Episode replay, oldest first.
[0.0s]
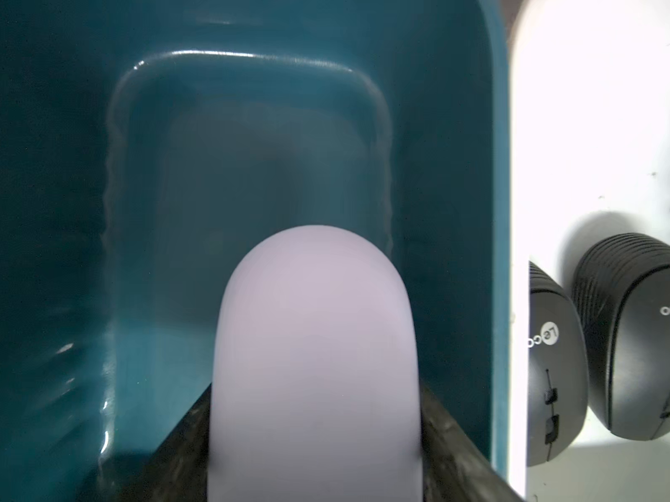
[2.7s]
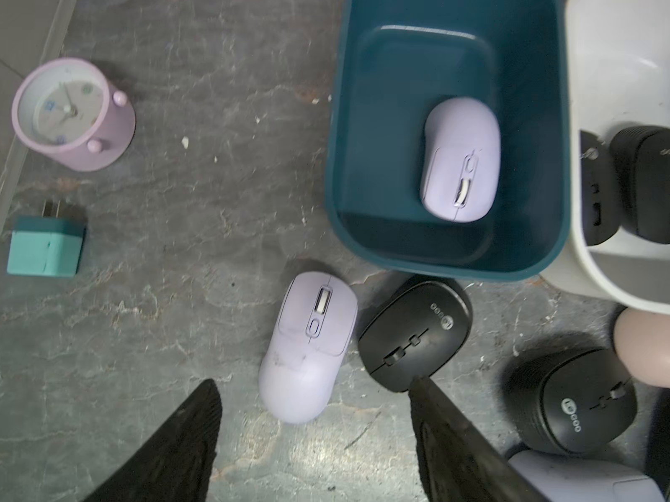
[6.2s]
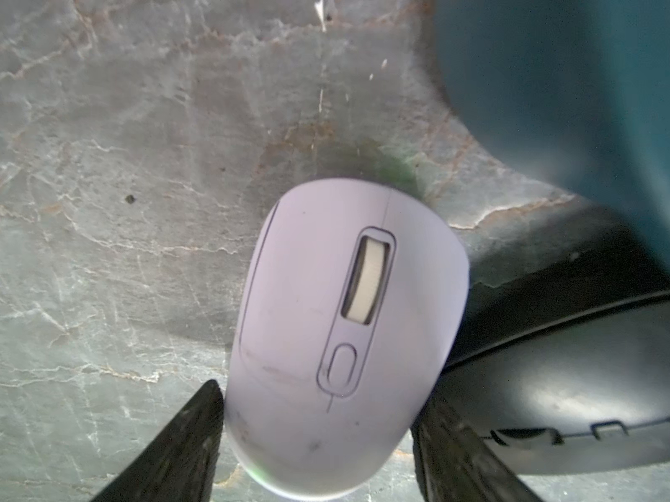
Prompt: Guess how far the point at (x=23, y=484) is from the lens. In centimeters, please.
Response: 13.8 cm

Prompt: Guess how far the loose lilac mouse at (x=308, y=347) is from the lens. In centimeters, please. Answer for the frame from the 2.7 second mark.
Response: 20.3 cm

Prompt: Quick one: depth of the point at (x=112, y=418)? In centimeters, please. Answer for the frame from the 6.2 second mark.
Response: 12.2 cm

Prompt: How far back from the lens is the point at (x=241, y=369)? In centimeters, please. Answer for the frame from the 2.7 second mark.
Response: 23.2 cm

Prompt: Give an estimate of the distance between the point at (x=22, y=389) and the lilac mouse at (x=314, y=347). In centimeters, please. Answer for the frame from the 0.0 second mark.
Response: 11.0 cm

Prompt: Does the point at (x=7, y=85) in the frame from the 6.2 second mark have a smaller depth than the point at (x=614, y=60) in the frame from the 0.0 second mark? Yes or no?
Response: yes

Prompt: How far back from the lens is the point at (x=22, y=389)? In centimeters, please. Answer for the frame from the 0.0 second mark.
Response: 9.3 cm

